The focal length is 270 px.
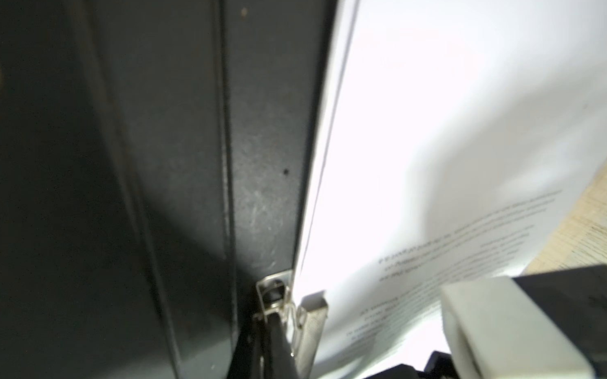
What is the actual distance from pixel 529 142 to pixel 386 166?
0.065 meters

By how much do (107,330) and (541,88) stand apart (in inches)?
5.34

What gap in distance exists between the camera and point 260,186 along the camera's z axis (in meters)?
0.063

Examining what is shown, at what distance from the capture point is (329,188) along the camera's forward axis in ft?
0.240

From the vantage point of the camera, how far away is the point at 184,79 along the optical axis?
4.2 centimetres

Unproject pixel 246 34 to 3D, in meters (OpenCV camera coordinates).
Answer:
(-0.010, -0.024, 0.044)

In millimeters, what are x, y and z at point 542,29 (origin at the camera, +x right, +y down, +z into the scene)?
(60, -38, 76)

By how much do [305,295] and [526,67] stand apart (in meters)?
0.089

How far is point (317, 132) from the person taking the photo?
62 millimetres

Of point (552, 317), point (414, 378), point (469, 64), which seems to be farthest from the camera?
point (414, 378)

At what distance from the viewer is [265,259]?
0.078m

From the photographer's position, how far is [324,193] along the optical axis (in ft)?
0.241

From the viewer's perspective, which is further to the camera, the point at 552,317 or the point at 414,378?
the point at 414,378

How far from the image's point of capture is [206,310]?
77mm

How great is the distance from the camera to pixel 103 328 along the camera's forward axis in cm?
6.1

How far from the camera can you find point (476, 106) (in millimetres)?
79

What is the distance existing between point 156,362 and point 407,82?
0.321 feet

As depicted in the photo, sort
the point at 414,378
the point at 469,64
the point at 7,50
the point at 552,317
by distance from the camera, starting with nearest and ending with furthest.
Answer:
the point at 7,50
the point at 469,64
the point at 552,317
the point at 414,378

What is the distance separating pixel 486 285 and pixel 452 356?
0.030 m

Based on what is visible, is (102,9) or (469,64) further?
(469,64)

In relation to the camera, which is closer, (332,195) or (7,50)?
(7,50)

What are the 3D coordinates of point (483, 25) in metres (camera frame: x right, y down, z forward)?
(0.040, -0.035, 0.065)

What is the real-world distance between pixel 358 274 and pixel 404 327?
87 mm
